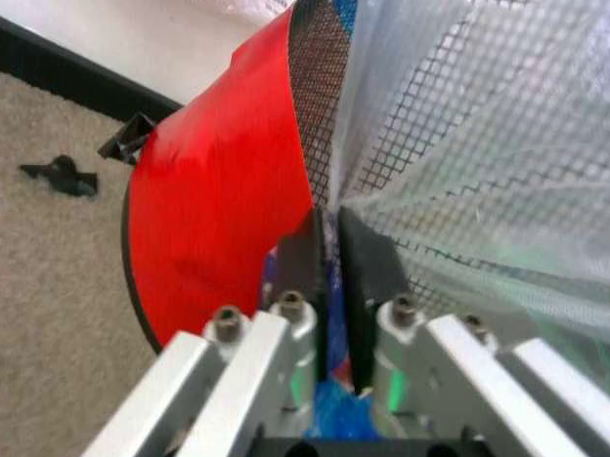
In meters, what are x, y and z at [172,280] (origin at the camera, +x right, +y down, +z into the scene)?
(-0.076, 0.023, 0.184)

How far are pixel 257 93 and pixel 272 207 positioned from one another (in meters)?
0.04

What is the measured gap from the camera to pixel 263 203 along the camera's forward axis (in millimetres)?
149

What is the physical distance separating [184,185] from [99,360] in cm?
21.7

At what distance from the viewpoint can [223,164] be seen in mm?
159

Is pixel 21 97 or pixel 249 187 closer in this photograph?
pixel 249 187

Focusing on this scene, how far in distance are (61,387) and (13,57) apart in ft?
0.89

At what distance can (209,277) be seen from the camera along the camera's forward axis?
17.0cm

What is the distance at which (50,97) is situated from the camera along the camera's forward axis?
0.38 meters

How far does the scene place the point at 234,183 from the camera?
6.15 inches

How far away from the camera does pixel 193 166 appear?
171mm

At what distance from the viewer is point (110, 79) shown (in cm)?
38.9

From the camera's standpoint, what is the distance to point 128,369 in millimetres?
317

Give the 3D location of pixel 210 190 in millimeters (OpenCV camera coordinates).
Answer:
(-48, -14, 164)

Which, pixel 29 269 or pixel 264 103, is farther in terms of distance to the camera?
pixel 29 269

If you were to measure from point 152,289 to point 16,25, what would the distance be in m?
0.31
